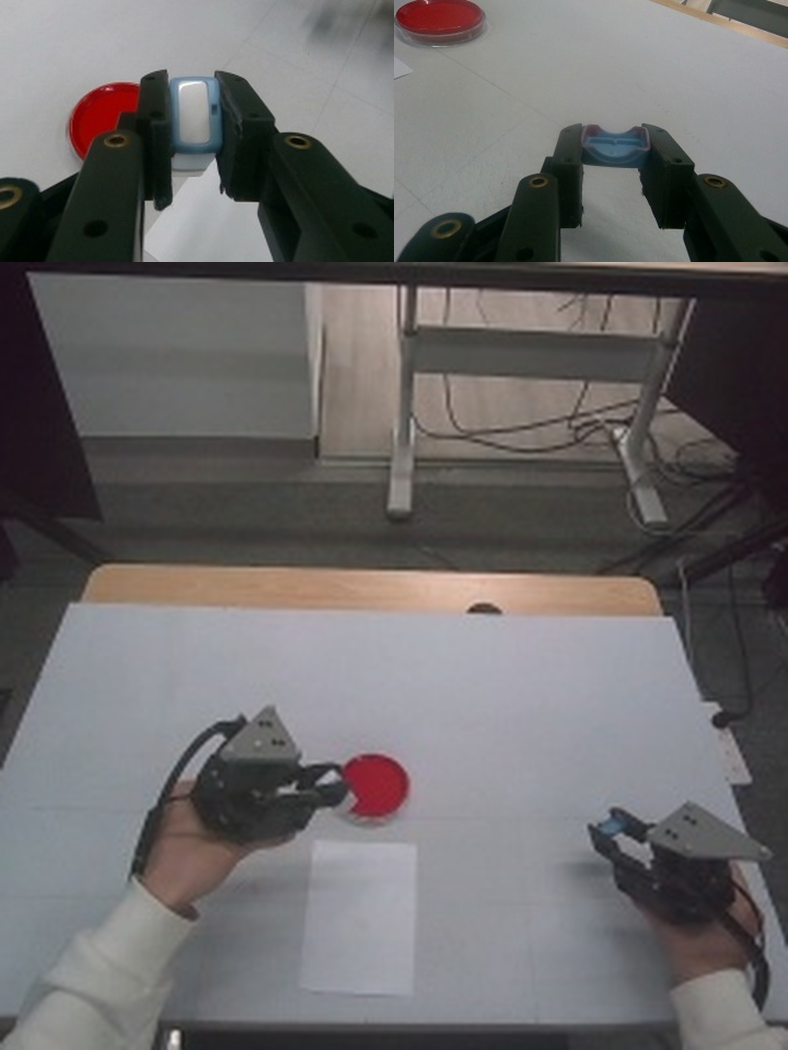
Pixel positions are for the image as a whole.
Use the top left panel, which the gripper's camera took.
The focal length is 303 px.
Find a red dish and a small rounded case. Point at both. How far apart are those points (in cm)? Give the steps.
Red dish: at (102, 117), depth ≈ 22.2 cm
Small rounded case: at (192, 116), depth ≈ 10.1 cm
Offset in the image plane ≈ 5.7 cm
Depth offset = 22.2 - 10.1 = 12.1 cm
Distance = √(offset in the image plane² + depth offset²) = √(5.7² + 12.1²) = 13.4 cm
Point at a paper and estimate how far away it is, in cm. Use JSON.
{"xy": [181, 233], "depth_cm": 19.5}
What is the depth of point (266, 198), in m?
0.084
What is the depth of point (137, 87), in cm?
23.6
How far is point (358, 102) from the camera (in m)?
0.266
